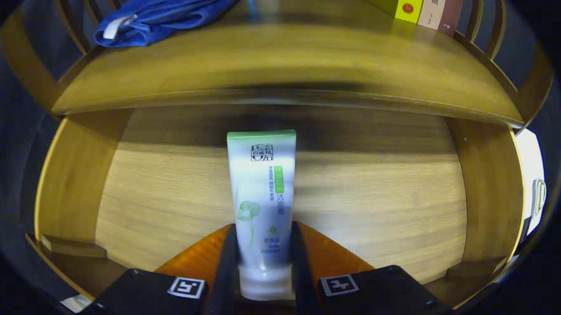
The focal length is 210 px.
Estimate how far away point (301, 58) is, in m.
0.133
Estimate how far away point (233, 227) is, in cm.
13.3
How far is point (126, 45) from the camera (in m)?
0.182
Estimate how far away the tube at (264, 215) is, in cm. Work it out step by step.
True size ≈ 3.3 cm
Edge pixels: (235, 216), (292, 215)
Size in pixels = √((292 - 235)² + (216 - 215)²) = 57 px
Depth = focal length · true size / size in pixels = 210 · 3.3 / 57 = 12.2 cm
